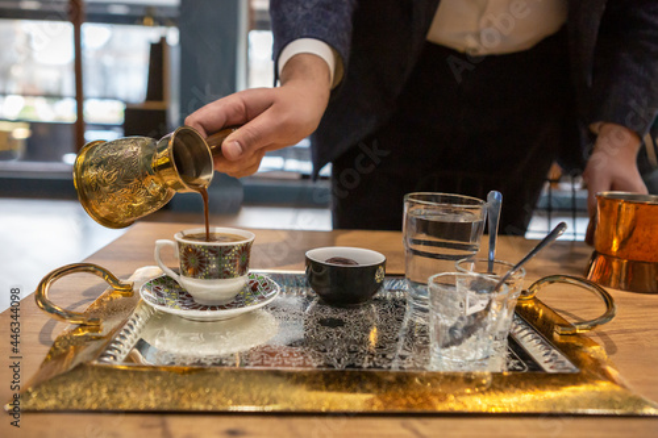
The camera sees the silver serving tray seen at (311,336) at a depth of 57cm.
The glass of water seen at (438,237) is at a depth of 65cm.
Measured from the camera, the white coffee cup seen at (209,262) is 61cm away.
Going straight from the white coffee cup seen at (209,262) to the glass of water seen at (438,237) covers 20cm.
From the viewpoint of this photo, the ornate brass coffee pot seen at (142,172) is 60cm away.
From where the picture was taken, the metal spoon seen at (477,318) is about 53cm away.
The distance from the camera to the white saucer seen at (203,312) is 57cm.
